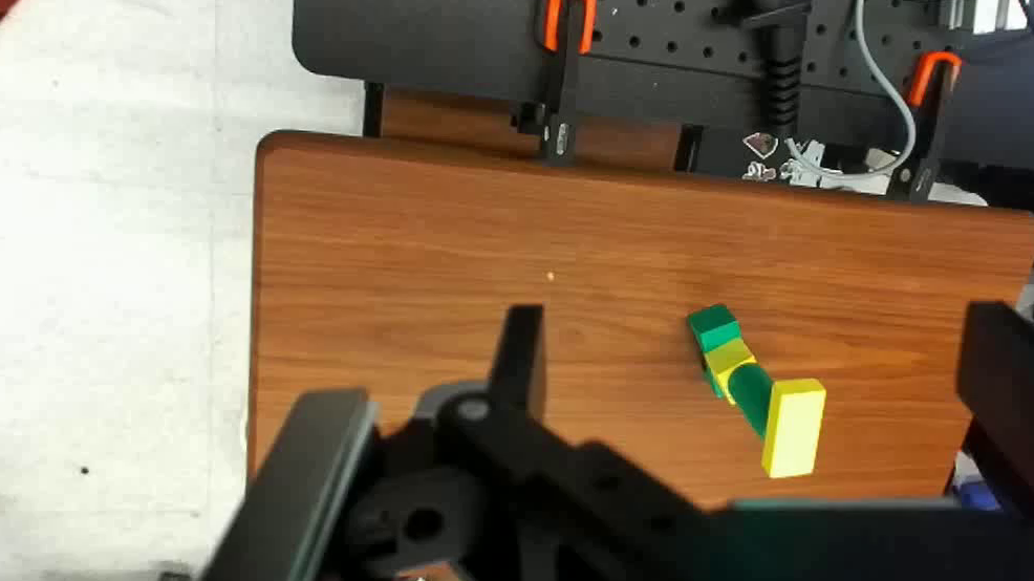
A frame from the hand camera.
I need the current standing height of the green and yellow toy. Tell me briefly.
The green and yellow toy stands 146 millimeters high.
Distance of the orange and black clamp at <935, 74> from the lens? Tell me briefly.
Looking through the camera, the orange and black clamp at <935, 74> is about 551 millimeters away.
